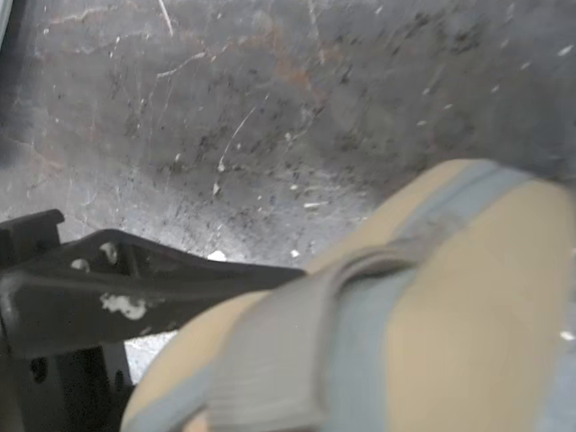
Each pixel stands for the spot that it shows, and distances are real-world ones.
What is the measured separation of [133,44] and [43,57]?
0.076 meters

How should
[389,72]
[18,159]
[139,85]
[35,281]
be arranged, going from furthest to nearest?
1. [18,159]
2. [139,85]
3. [389,72]
4. [35,281]

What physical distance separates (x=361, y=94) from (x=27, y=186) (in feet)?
0.768

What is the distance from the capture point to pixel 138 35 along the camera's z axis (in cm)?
26.1

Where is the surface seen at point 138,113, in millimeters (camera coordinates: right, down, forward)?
(-93, -60, 267)

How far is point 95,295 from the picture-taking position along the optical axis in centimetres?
10.7

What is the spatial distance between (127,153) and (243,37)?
97 millimetres

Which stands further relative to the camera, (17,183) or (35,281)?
(17,183)

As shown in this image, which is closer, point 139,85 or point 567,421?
point 567,421

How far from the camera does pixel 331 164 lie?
0.810ft

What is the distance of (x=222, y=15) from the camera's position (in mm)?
249

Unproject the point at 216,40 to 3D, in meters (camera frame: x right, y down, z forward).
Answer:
(-0.041, -0.093, 0.251)

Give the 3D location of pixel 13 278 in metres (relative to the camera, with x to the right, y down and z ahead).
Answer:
(-0.069, 0.015, 0.101)

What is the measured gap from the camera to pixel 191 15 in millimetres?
252

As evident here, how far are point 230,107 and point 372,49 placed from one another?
0.246 feet

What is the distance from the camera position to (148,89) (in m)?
0.264

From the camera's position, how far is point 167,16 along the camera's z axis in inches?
10.06

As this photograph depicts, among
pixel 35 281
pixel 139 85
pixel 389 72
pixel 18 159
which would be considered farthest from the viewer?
pixel 18 159

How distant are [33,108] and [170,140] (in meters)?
0.116

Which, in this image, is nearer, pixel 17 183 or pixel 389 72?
pixel 389 72

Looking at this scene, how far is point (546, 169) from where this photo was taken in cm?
22.9

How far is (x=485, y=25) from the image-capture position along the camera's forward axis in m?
0.226

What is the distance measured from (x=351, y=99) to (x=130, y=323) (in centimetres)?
16.7
